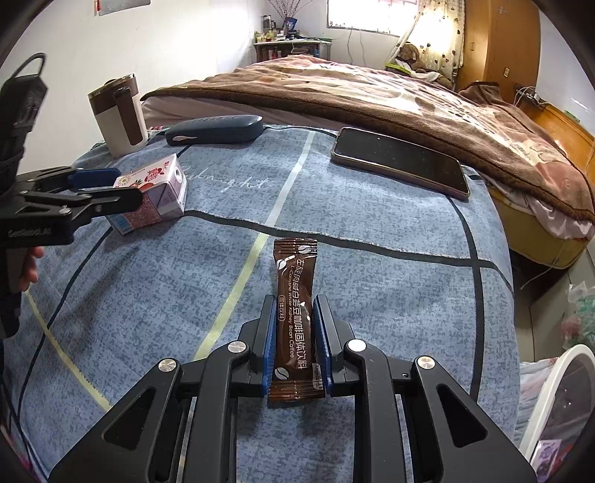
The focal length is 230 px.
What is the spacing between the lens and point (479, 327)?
0.325 feet

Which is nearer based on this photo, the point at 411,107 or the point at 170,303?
the point at 170,303

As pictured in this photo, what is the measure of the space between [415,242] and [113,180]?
271 mm

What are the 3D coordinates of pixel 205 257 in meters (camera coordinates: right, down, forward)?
(-0.058, 0.007, 0.149)

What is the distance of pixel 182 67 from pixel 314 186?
1.728 metres

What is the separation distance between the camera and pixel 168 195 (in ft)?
0.513

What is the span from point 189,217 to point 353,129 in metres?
0.215

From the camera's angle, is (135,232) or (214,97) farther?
(214,97)

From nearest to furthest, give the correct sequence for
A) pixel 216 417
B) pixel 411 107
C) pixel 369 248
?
1. pixel 216 417
2. pixel 369 248
3. pixel 411 107

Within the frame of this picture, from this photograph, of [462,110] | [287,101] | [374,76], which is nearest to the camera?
[287,101]

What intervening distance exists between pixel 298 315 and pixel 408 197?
14.7cm

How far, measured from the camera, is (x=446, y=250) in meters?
0.138

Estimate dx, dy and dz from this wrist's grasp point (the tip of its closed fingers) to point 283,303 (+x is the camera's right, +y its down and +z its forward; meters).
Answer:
(-0.005, -0.007, -0.015)

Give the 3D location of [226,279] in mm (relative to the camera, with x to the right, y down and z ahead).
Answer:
(-40, 20, 138)

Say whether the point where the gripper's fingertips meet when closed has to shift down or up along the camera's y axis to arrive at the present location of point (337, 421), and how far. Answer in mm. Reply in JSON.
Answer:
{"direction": "down", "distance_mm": 46}

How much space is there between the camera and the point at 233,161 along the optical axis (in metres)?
0.223

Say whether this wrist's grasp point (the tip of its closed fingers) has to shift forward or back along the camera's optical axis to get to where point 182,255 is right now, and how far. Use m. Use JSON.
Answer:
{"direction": "forward", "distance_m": 0.021}

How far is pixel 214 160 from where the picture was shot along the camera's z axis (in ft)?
0.740

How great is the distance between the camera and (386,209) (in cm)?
17.0

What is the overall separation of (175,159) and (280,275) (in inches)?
5.53

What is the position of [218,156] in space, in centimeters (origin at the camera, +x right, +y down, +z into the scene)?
(-8.1, -10.0, 23.1)

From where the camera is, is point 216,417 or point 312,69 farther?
point 312,69

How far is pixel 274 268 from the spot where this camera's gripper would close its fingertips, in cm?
2.9

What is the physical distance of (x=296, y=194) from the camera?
0.184 m

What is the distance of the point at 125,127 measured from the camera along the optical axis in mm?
226

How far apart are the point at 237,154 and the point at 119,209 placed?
0.475 ft

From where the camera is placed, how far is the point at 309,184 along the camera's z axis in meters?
0.191
